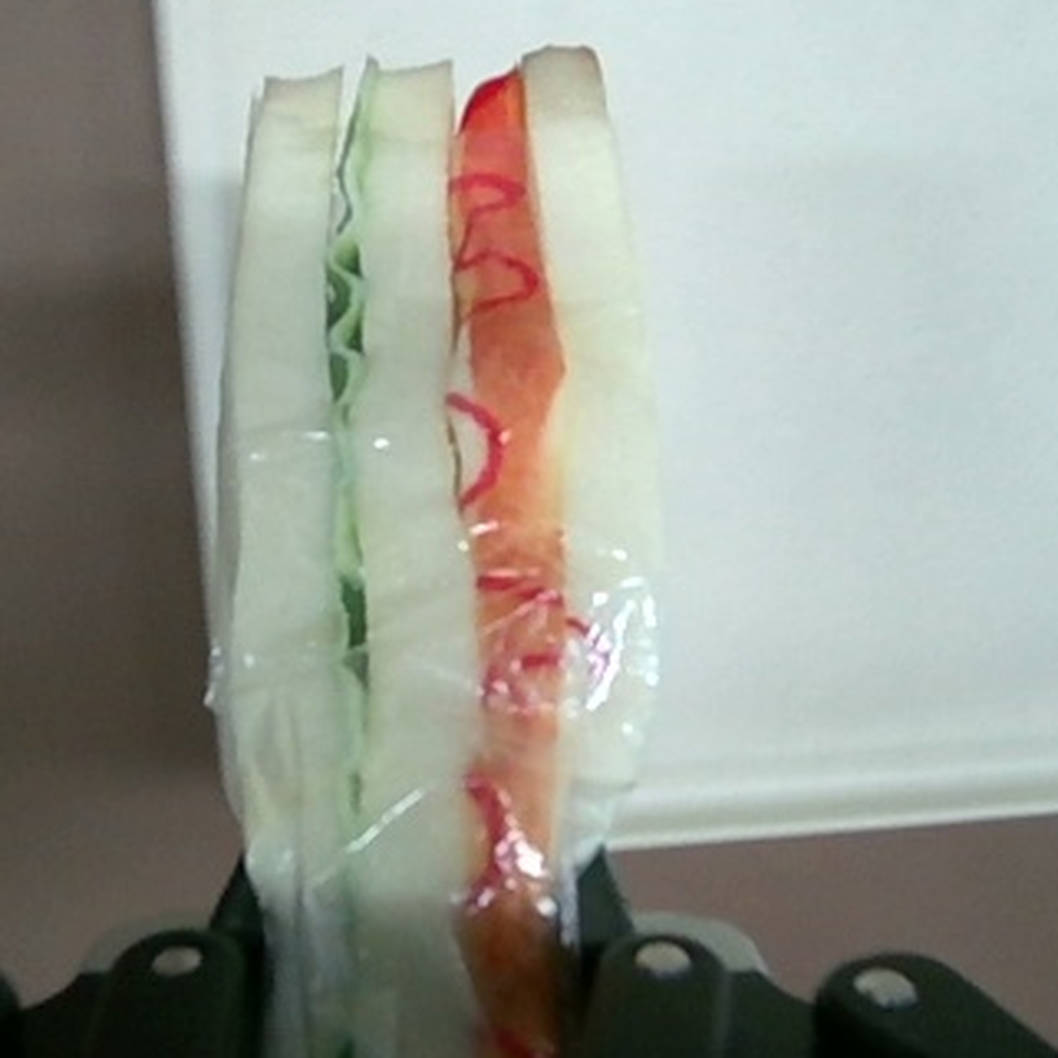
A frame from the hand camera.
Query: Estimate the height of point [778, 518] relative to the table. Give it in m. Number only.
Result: 0.000
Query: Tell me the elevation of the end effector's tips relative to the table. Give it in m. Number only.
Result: 0.179
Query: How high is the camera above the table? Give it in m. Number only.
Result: 0.324
